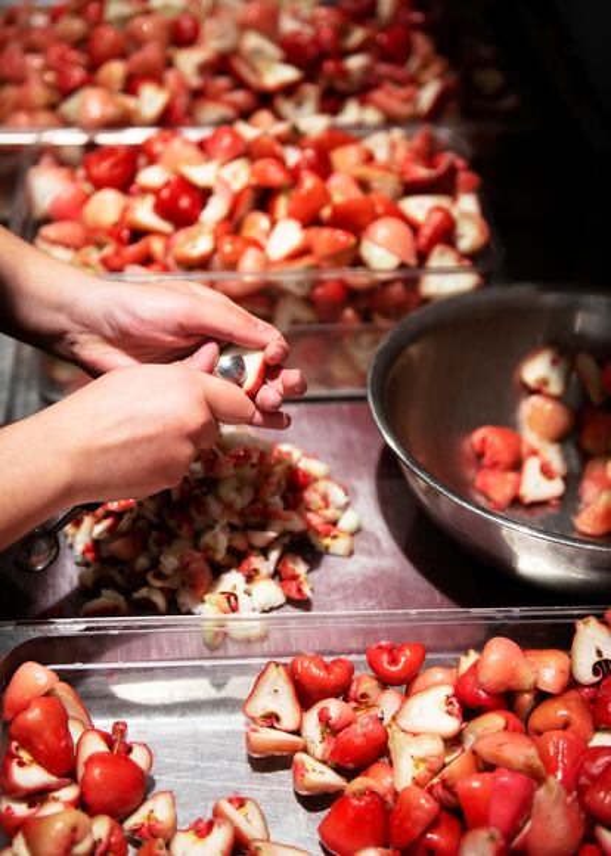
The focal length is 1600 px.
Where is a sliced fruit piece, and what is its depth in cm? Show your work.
Pixel: (273, 700)
Endpoints: (267, 663), (281, 729)
Size in the image = sqrt((281 - 267)^2 + (729 - 663)^2) = 67 px
Actual size ≈ 4.6 cm
Depth = focal length * actual size / size in the image = 1600 * 4.6 / 67 = 109.9 cm
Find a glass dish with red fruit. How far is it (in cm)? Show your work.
Pixel: (267, 216)
Endpoints: (19, 194), (493, 238)
Size in the image = sqrt((493 - 19)^2 + (238 - 194)^2) = 476 px
Actual size ≈ 42.3 cm
Depth = focal length * actual size / size in the image = 1600 * 42.3 / 476 = 142.2 cm
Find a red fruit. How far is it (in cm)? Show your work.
Pixel: (45, 734)
Endpoints: (31, 703), (64, 774)
Size in the image = sqrt((64 - 31)^2 + (774 - 703)^2) = 78 px
Actual size ≈ 5.0 cm
Depth = focal length * actual size / size in the image = 1600 * 5.0 / 78 = 102.6 cm
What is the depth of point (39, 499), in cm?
100.9
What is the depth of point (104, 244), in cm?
142.5
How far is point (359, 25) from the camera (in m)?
1.831
